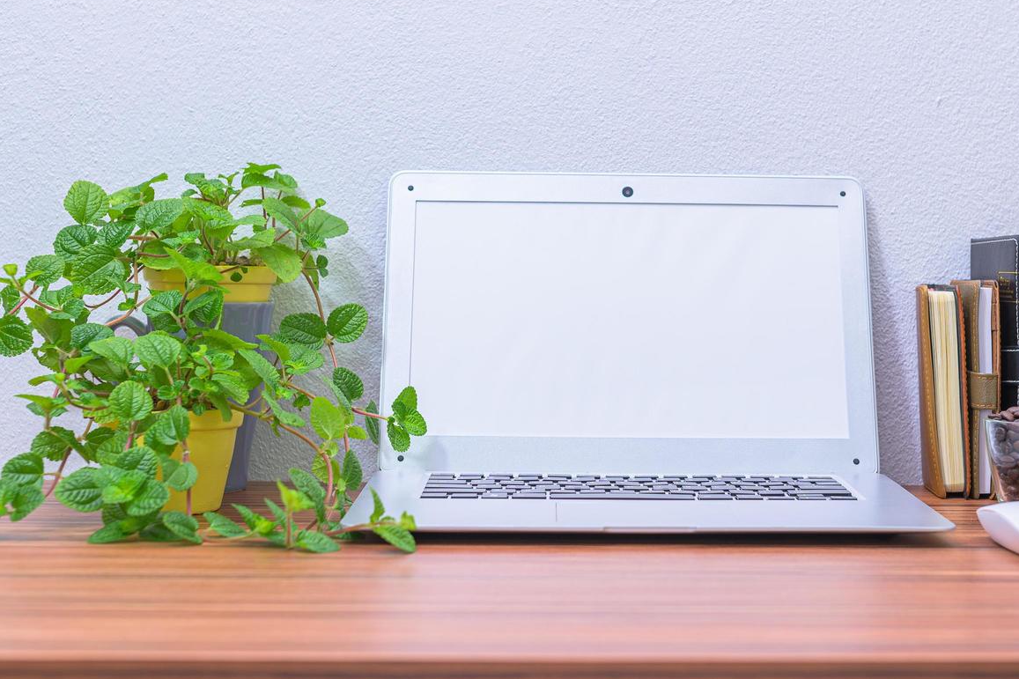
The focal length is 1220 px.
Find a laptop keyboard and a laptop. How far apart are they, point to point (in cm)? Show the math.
Laptop keyboard: pixel (638, 486), depth ≈ 78.4 cm
Laptop: pixel (634, 359), depth ≈ 85.0 cm
Offset in the image plane ≈ 7.6 cm
Depth offset = 85.0 - 78.4 = 6.6 cm
Total distance = √(offset in the image plane² + depth offset²) = √(7.6² + 6.6²) = 10.1 cm
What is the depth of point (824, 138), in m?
0.900
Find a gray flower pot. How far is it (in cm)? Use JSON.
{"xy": [247, 332], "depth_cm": 80.1}
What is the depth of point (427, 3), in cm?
89.7
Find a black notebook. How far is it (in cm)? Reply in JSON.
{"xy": [1013, 308], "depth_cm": 82.4}
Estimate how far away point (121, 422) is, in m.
0.693
